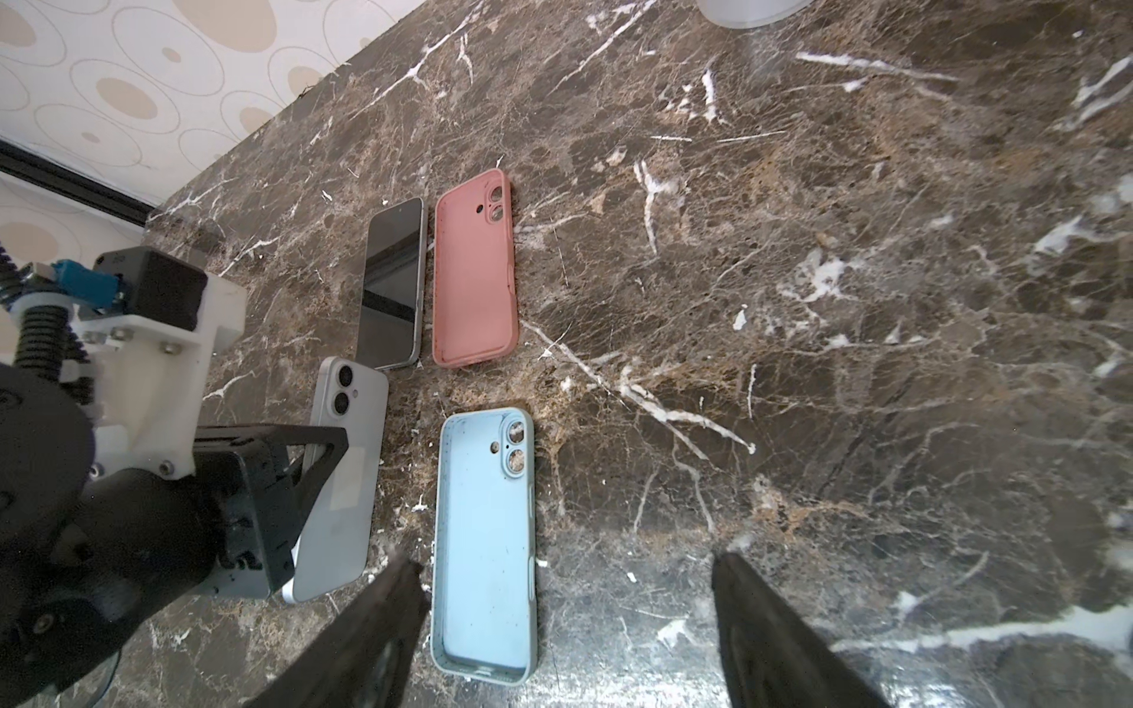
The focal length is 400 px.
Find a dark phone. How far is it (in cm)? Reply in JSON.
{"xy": [396, 282], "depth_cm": 35.0}
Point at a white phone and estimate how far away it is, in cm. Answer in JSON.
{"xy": [343, 521], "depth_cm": 28.1}
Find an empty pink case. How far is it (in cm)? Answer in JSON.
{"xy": [475, 276], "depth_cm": 31.9}
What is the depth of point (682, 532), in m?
0.215
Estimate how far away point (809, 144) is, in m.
0.234
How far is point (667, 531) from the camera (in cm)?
21.8
